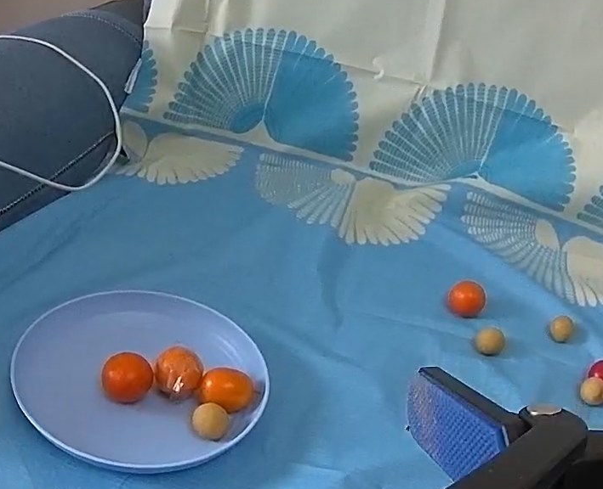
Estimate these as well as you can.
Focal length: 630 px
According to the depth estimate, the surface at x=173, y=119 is 86.5cm from the camera.
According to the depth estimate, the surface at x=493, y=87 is 80.0cm from the camera.
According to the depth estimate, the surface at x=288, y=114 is 86.3cm from the camera.
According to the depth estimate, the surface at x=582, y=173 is 76.3cm from the camera.
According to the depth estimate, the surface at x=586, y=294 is 70.6cm from the camera.
